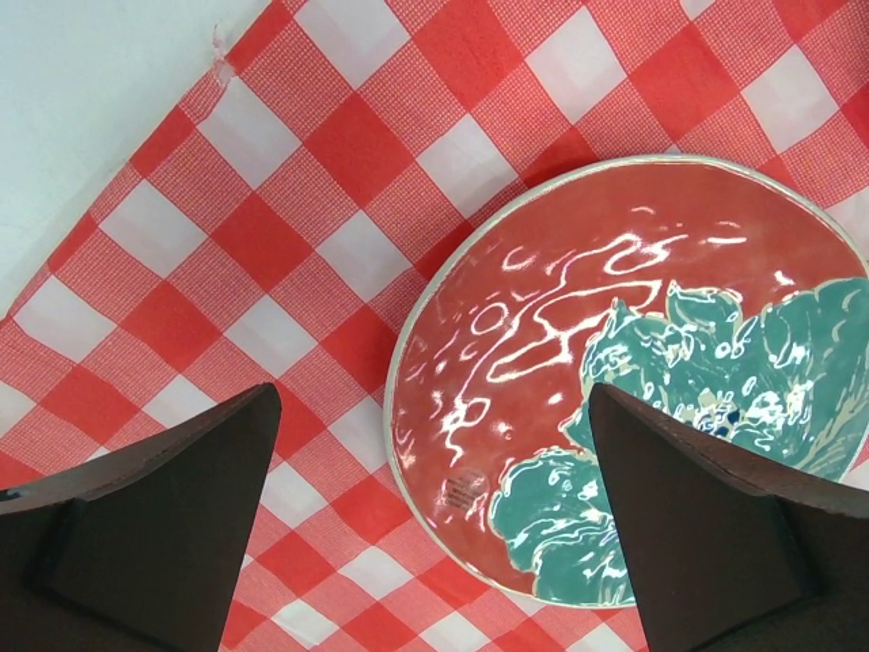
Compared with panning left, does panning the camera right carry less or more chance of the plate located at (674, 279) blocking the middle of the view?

more

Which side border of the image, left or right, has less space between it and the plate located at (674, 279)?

right

